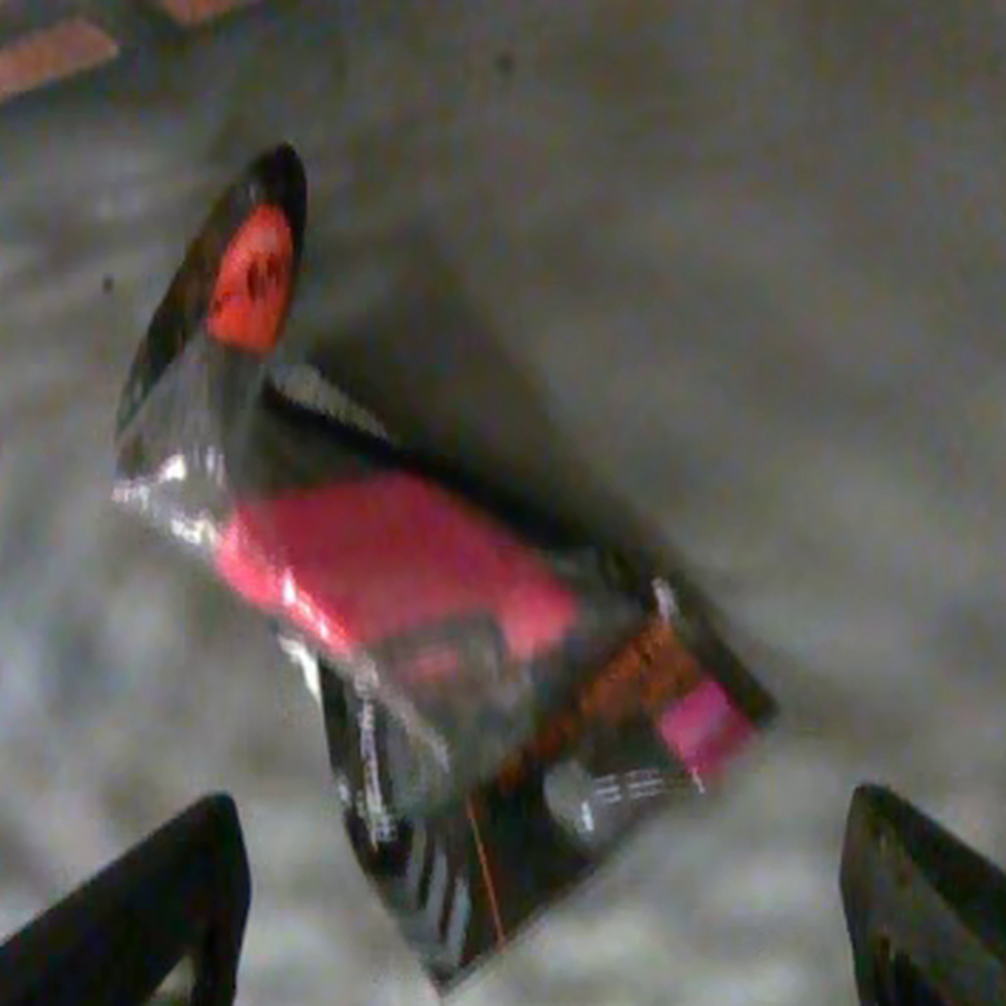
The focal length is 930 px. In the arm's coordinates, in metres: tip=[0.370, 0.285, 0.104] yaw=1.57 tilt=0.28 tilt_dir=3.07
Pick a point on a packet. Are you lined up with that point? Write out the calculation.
Packet: at (544, 706)
Where the gripper would land: (537, 642)
Error right in the picture ≈ 0.001 m
Error up in the picture ≈ -0.014 m
Picture right, in the arm's axes = (cos(yaw), sin(yaw)) = (cos(1.57), sin(1.57)) = (0.001, 1.000)
Picture up, in the arm's axes = (-sin(yaw), cos(yaw)) = (-1.000, 0.001)
Move = error right × picture right + error up × picture up = 0.001 × (0.001, 1.000) + (-0.014) × (-1.000, 0.001) = (0.014, 0.001) m
New position = tip + move = (0.370, 0.285) + (0.014, 0.001) = (0.384, 0.286) m
Distance to move = √(0.014² + 0.001²) = 0.014 m
Lined up (within 0.02 m)? 0.014 < 0.02, so yes
